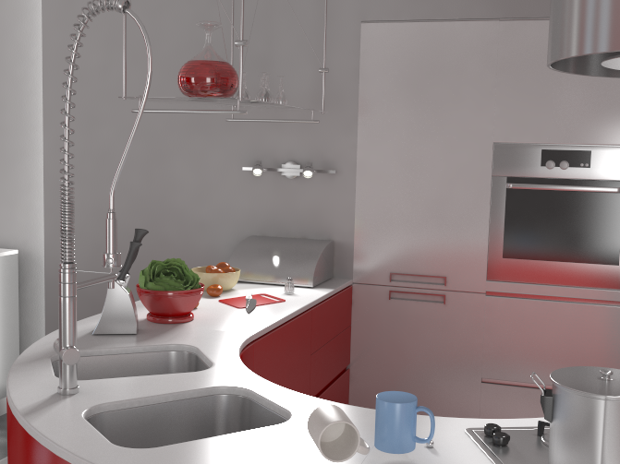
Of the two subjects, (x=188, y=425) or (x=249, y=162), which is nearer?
(x=188, y=425)

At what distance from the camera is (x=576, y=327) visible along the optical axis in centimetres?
345

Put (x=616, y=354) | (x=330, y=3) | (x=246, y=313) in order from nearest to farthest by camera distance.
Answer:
1. (x=246, y=313)
2. (x=616, y=354)
3. (x=330, y=3)

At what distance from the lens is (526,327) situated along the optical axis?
3517mm

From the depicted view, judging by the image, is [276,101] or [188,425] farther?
[276,101]

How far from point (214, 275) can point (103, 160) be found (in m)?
1.16

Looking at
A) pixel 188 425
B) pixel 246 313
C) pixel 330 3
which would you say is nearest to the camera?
pixel 188 425

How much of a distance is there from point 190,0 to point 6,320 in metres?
1.97

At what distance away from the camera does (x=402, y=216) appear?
3.64 m

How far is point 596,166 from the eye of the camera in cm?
337

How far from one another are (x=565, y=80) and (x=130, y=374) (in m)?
2.13

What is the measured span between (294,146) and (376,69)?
510mm

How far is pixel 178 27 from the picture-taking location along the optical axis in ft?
12.8

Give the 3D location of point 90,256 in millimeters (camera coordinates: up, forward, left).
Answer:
(-127, 4161, 1114)

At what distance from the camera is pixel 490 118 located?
3.49 meters

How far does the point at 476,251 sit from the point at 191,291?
4.61 feet

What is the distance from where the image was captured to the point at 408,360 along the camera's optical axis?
12.1 ft

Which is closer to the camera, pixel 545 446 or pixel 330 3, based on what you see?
pixel 545 446

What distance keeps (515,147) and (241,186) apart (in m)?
1.27

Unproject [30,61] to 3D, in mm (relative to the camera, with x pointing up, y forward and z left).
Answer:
(914, 4407, 1493)

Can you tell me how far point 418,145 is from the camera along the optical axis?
3592mm

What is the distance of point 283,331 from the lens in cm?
287

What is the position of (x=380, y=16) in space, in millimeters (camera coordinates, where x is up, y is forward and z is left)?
(946, 3592, -308)
